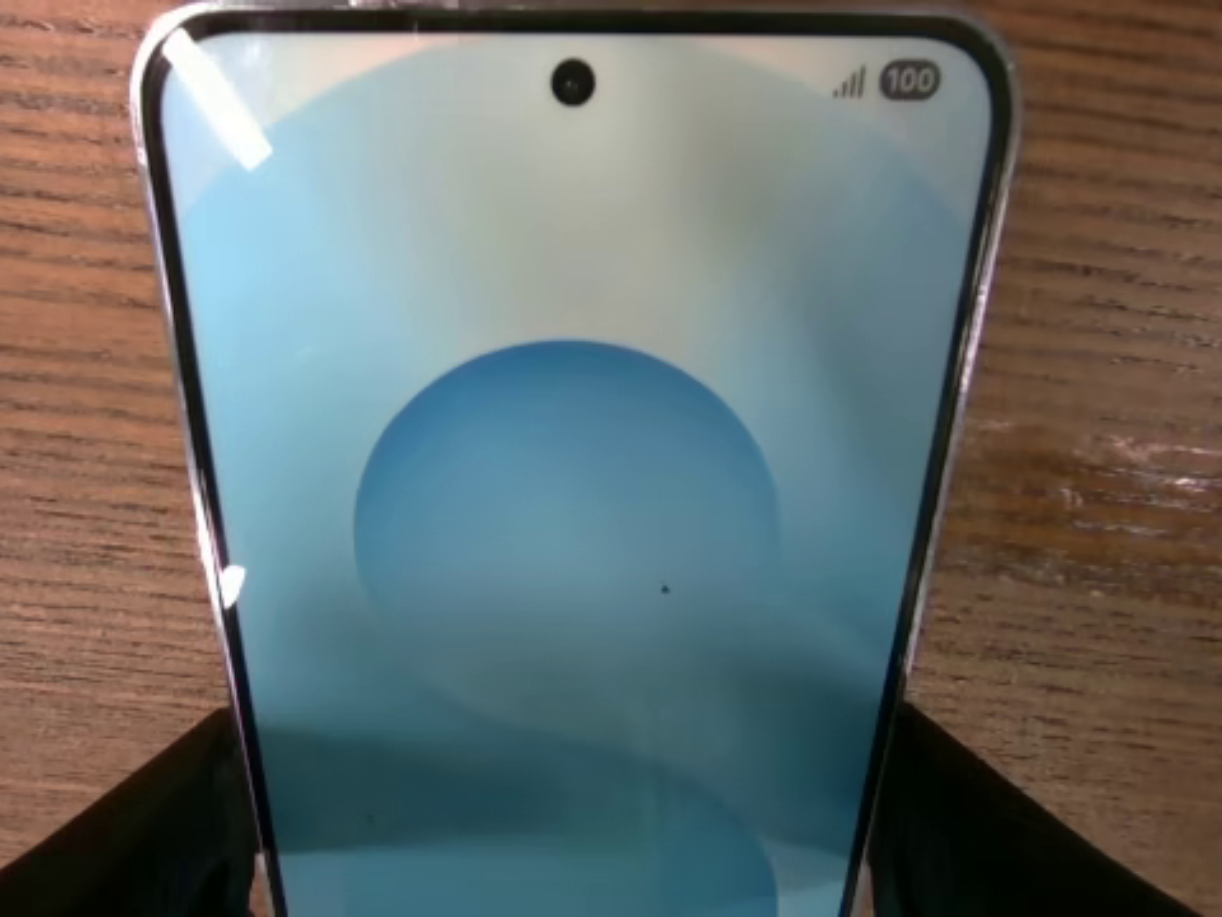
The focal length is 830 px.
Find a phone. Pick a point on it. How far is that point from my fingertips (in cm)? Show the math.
Where the fingertips would meet: pixel (553, 752), depth ~ 9.5 cm
Phone: pixel (579, 245), depth ~ 6.8 cm
Ahead = object depth - fingertip depth = 6.8 - 9.5 = -2.7 cm
Right of the fingertips ~ 0.2 cm
Down from the fingertips ~ -5.1 cm
Distance = sqrt(ahead**2 + right**2 + down**2) = sqrt((-2.7)**2 + 0.2**2 + (-5.1)**2) = 5.8 cm
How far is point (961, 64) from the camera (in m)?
0.064
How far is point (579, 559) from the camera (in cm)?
7.7
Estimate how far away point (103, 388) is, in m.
0.082
